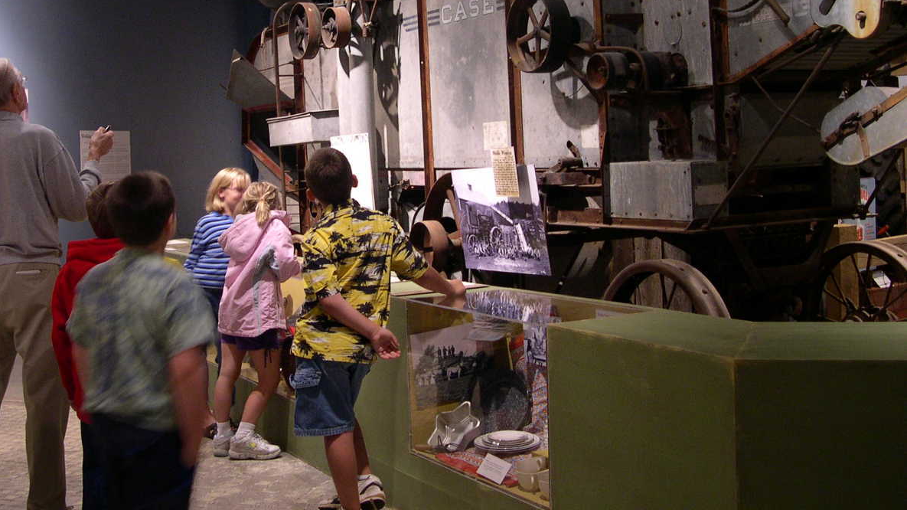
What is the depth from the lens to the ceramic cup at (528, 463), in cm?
320.4
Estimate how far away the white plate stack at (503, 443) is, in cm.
346.5
